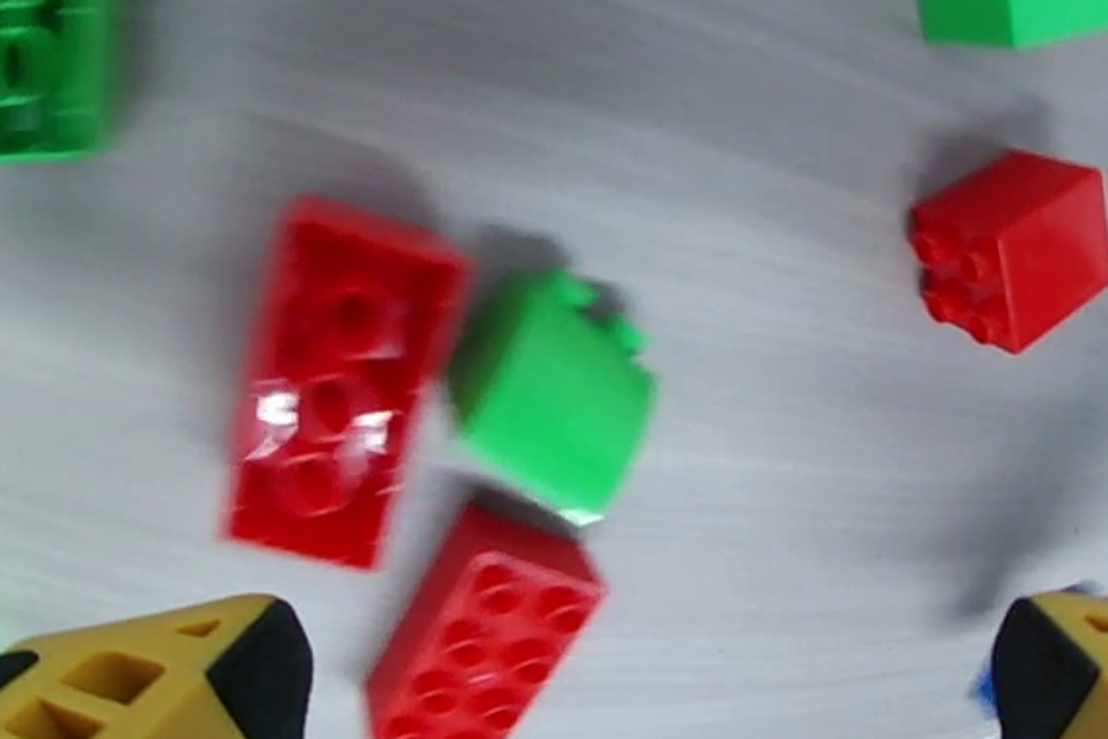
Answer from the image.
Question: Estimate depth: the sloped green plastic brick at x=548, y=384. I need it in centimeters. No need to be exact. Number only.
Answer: 14

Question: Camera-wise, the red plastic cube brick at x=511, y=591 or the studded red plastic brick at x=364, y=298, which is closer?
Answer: studded red plastic brick

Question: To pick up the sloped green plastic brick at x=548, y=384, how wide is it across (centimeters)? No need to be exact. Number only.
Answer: 4

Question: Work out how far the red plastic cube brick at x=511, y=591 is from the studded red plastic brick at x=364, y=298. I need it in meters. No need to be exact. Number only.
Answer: 0.07

